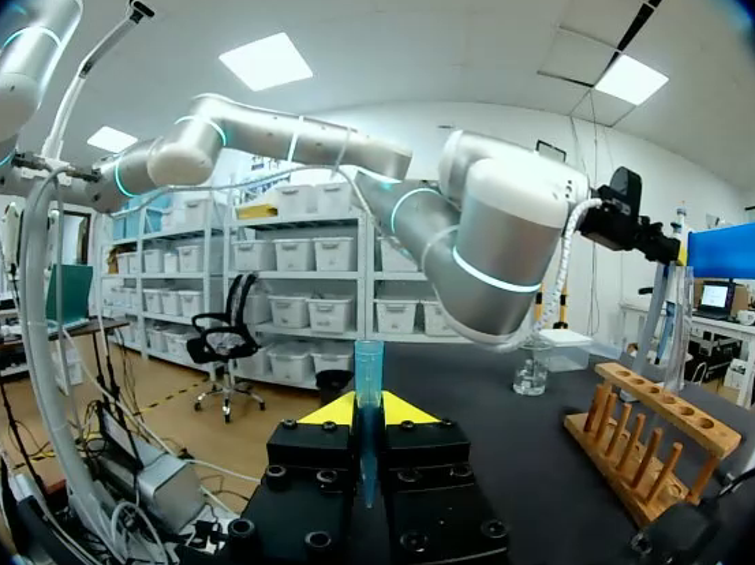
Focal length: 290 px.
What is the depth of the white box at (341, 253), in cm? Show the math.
Physical size: about 28.5 cm
Edge pixels: (316, 253), (355, 253)
Size in the image = 355 - 316 = 39 px
Depth = focal length * physical size / size in the image = 290 * 28.5 / 39 = 211.9 cm
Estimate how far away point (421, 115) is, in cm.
232.1
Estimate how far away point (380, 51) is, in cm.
163.4
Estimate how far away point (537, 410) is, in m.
0.34
